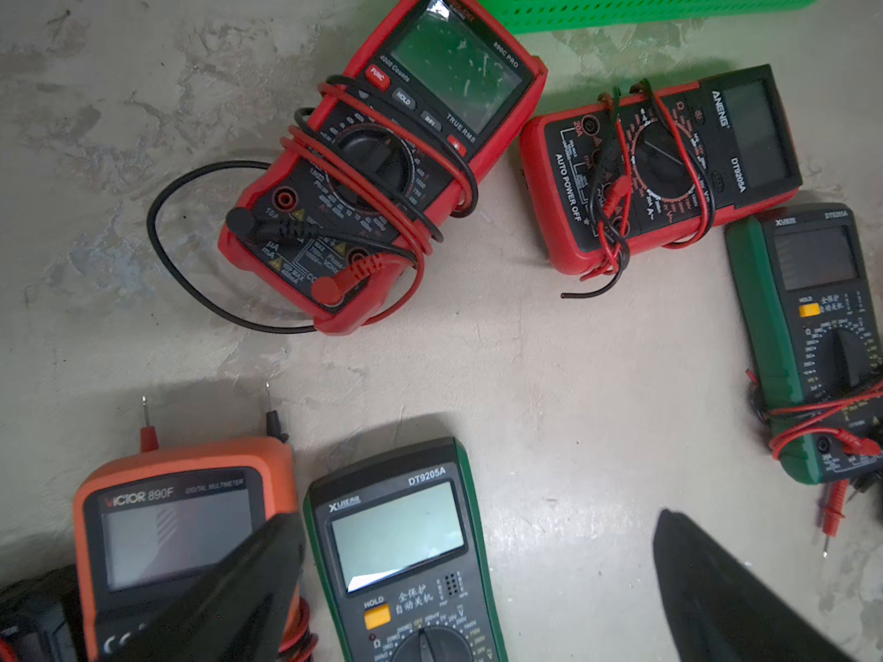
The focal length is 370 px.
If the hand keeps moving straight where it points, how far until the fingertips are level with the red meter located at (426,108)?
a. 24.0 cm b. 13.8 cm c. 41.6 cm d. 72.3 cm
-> b
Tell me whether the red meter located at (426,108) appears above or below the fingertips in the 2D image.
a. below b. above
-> b
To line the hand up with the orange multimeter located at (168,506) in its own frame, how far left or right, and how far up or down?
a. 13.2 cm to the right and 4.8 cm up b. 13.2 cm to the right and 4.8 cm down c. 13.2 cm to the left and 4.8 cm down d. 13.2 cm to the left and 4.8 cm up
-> c
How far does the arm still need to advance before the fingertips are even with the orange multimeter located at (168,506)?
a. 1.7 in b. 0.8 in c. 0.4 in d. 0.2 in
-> a
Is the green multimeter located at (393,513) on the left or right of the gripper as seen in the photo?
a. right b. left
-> b
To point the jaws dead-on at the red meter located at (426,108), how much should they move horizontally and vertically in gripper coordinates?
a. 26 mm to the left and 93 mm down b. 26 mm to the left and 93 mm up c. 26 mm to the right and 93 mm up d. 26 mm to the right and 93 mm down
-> b
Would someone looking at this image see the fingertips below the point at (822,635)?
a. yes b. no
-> b
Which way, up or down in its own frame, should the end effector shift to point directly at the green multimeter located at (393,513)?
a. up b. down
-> b
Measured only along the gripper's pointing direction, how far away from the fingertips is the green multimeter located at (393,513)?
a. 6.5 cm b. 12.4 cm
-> a
